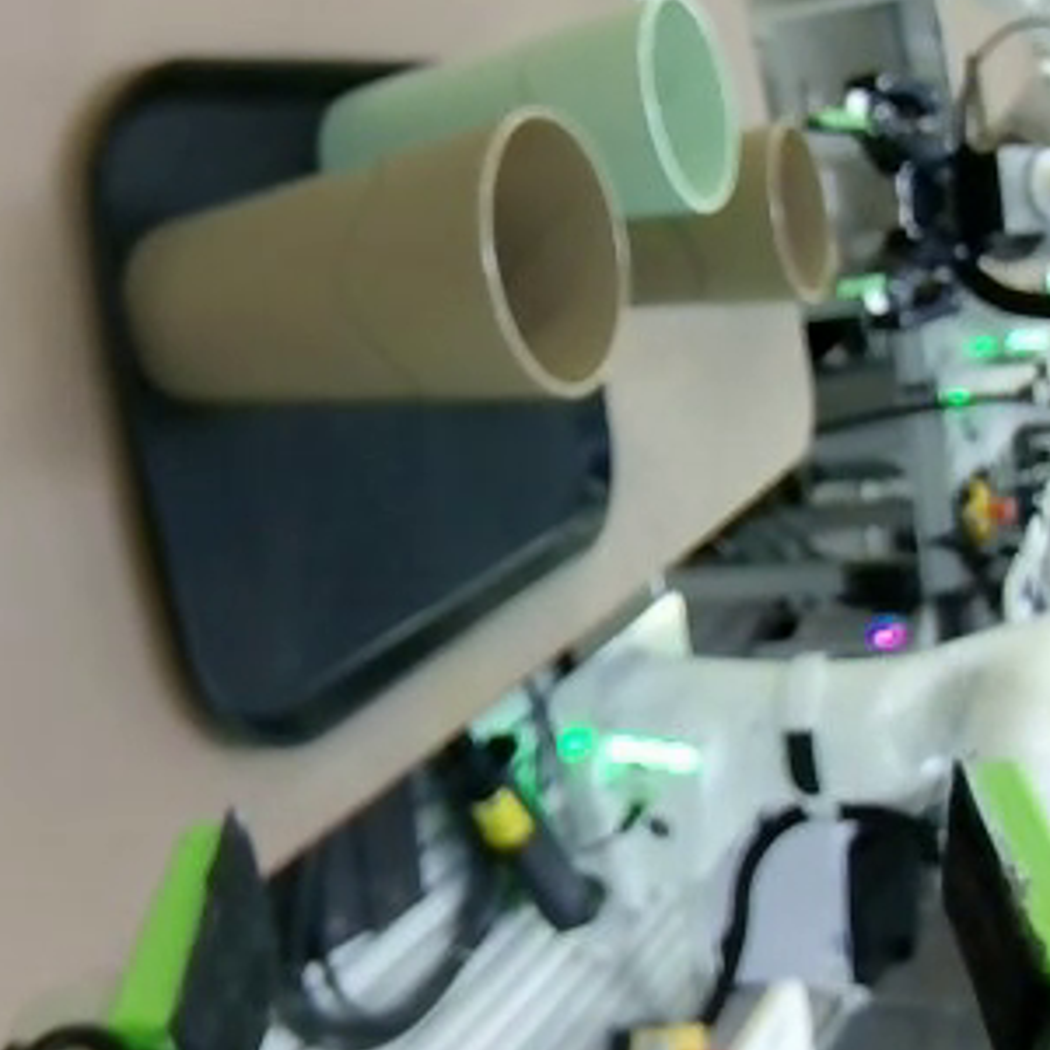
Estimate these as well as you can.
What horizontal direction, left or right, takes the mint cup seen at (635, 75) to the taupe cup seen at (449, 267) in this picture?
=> Left
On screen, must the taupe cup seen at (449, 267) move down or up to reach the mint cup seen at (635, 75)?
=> Up
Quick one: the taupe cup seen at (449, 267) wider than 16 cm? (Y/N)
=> N
